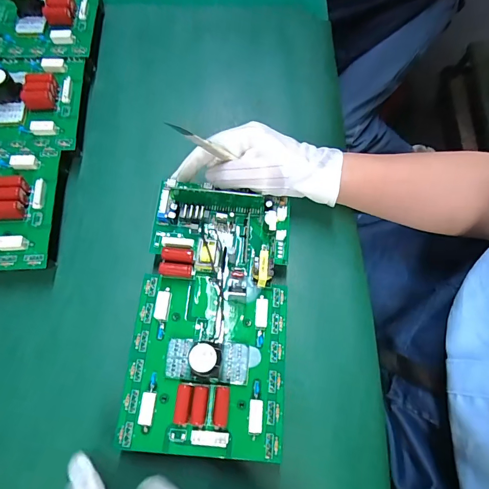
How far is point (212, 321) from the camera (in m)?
0.287
